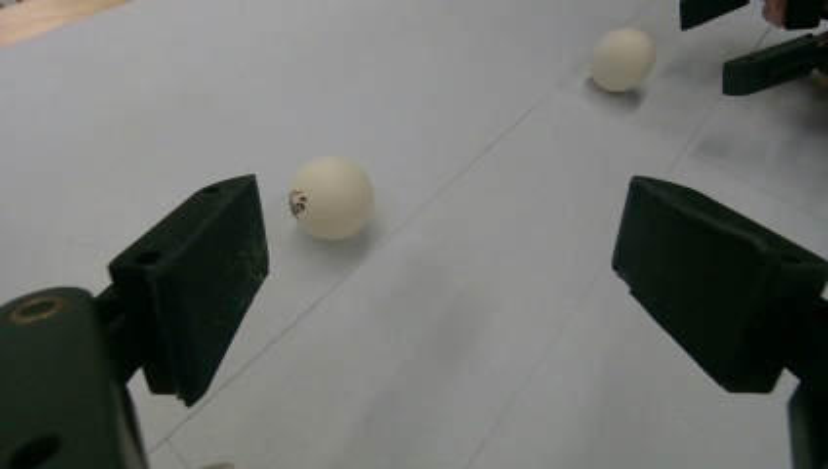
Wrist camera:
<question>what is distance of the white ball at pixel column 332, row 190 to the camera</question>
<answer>Close to 18.8 cm.</answer>
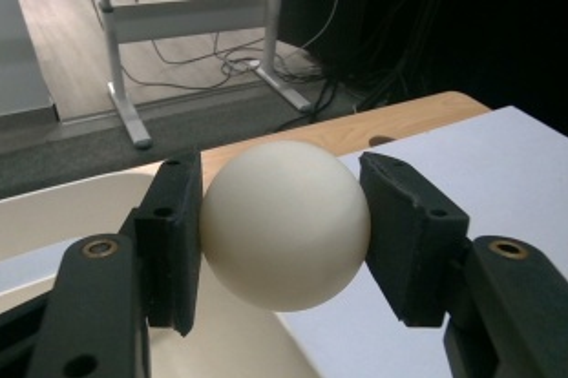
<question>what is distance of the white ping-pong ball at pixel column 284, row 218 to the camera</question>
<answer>Close to 9.7 cm.</answer>
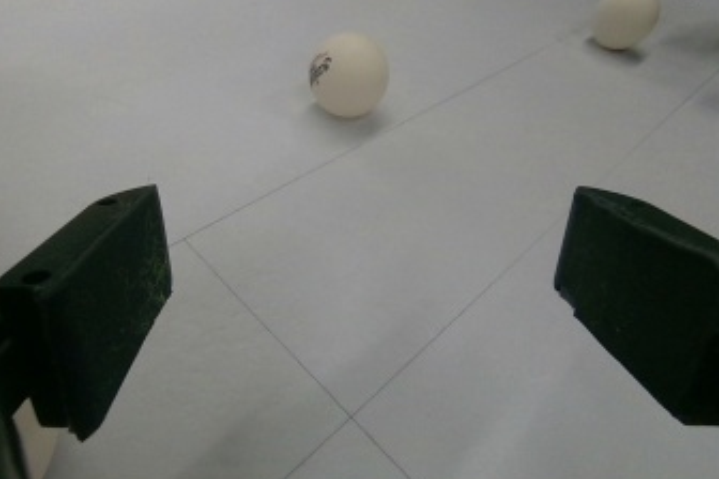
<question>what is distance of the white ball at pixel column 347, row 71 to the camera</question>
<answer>Close to 21.6 cm.</answer>
